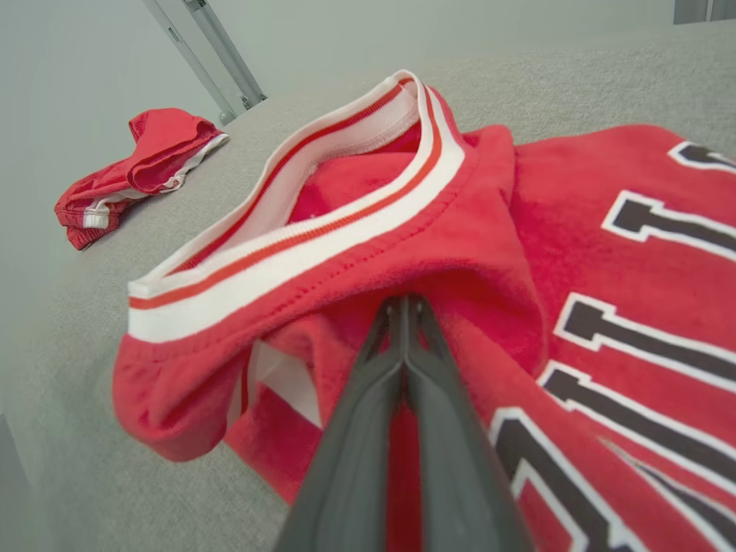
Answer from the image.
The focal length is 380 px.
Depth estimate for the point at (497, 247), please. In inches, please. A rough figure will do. 4 in, roughly.
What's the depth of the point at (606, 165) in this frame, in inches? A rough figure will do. The depth is 5 in.
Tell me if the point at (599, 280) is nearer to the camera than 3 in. Nope.
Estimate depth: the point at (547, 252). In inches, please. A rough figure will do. Roughly 5 in.
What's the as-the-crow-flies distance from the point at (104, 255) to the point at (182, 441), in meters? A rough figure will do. I'd say 0.34 m.
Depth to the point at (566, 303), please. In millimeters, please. Maybe 108 mm.
